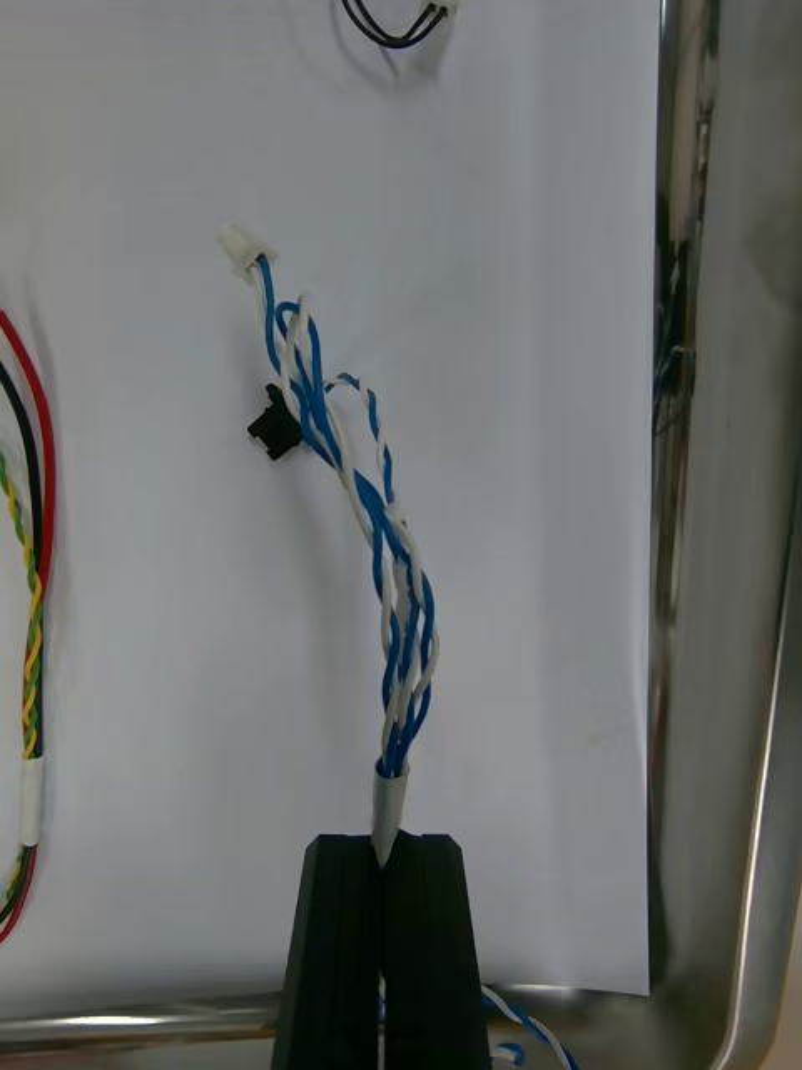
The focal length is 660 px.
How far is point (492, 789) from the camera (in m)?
0.158
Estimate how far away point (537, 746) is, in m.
0.155
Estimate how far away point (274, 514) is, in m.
0.139
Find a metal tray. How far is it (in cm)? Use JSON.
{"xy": [736, 535], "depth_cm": 12.4}
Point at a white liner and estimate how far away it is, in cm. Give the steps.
Position in the image: (151, 504)
Edges: (59, 509), (649, 509)
Size in the image = 649 - 59 = 590 px
Actual size ≈ 12.4 cm
Distance from the camera = focal length · actual size / size in the image = 660 · 12.4 / 590 = 13.9 cm
